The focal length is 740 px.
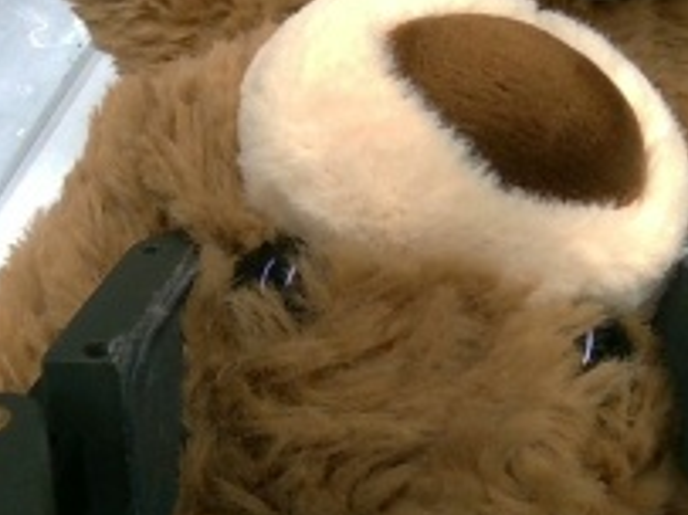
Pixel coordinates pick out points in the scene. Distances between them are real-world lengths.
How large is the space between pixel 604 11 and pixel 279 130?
0.089m

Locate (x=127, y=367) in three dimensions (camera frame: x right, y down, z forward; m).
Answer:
(-0.021, 0.010, 0.071)

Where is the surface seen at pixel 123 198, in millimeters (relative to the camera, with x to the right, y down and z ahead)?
(-29, -8, 98)

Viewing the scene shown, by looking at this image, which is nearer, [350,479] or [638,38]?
[350,479]

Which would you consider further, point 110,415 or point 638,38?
point 638,38

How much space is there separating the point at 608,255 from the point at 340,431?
0.036 meters

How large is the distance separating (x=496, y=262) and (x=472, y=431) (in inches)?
0.74

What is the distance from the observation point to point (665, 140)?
0.087 meters

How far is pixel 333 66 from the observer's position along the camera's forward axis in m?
0.086

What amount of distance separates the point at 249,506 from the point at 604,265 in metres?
0.048

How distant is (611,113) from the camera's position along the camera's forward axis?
85 mm

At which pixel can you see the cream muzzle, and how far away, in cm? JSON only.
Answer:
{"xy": [462, 133], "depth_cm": 8.2}

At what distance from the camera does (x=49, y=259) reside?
10.1cm

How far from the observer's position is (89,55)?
24.7 centimetres

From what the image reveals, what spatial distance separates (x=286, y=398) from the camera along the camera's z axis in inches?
3.31

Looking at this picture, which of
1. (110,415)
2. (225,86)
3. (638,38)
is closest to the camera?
(110,415)

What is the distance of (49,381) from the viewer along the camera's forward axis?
0.229 feet

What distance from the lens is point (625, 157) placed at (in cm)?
8.4
